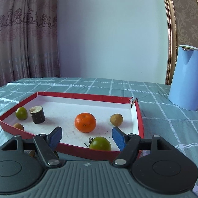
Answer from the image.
The estimated width of the brown longan at (116, 119) is 2.9 cm.
Between the dark cut cylinder at (37, 115) and the green tomato at (100, 144), the one more in the foreground is the green tomato.
